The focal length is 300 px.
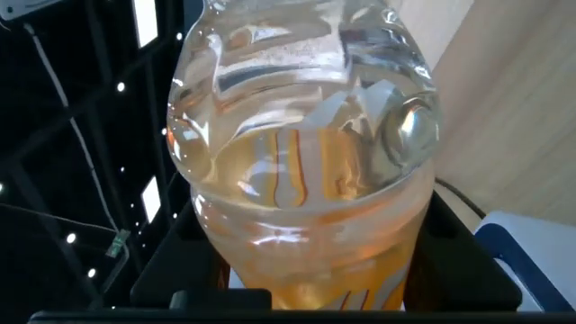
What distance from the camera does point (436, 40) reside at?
405 mm

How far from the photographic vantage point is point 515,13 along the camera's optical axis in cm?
28.5

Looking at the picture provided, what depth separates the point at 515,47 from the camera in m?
0.274

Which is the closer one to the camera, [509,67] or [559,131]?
[559,131]

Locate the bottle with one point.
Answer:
(306,180)

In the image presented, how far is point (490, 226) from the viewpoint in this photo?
0.527 ft

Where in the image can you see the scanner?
(532, 261)

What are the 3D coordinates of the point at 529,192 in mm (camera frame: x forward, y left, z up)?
(224, -187, -23)

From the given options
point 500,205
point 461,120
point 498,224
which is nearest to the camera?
point 498,224

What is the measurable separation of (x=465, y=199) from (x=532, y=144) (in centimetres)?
8.3

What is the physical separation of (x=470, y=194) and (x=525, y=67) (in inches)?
4.84

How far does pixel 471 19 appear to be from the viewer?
1.183 ft

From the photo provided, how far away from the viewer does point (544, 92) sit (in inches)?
9.14

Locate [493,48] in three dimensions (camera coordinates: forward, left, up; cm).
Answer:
(30.6, -21.8, 12.0)

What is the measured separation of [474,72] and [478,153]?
0.330 feet

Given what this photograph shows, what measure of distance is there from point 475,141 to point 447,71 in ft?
0.447

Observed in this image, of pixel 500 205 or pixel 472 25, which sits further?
pixel 472 25

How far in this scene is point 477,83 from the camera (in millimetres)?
319

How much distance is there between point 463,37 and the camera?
0.370 meters
